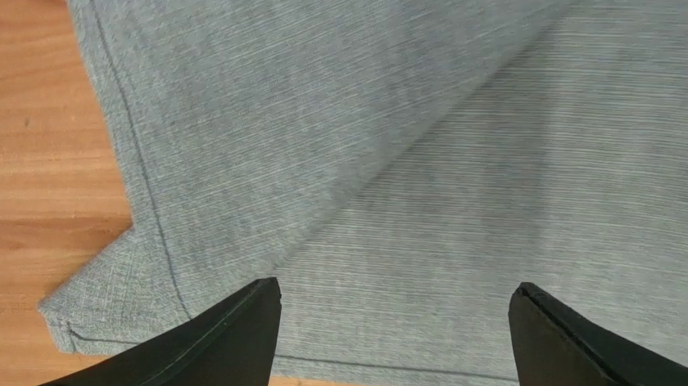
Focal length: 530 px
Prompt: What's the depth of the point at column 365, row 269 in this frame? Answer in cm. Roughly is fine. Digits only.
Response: 20

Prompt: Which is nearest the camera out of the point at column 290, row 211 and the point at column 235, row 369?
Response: point at column 235, row 369

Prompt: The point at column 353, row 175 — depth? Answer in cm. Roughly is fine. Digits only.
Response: 19

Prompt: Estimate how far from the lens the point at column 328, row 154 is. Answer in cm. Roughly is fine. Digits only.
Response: 20

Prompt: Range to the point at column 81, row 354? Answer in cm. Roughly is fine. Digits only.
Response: 24

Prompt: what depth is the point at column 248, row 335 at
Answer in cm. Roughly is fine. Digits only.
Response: 12

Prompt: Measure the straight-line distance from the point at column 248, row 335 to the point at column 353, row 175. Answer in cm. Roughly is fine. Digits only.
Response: 9

